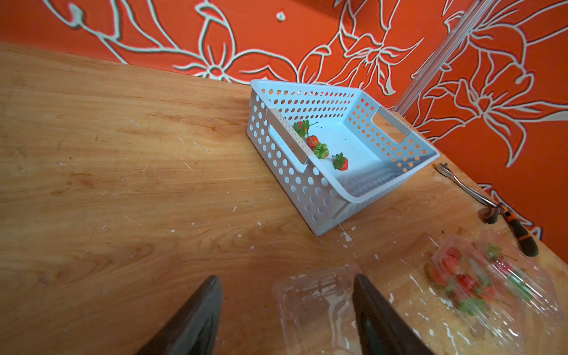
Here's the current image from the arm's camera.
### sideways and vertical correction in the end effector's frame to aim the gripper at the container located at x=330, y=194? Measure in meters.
0.044 meters to the right, then 0.021 meters down

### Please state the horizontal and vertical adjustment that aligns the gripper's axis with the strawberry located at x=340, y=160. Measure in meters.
0.094 meters to the right, then 0.054 meters down

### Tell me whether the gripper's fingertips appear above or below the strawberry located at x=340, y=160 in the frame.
below

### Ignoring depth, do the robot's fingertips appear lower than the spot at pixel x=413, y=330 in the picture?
no

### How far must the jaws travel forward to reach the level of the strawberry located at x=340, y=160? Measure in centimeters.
approximately 25.8 centimeters

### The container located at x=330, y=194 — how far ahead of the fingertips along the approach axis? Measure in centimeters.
approximately 10.7 centimeters

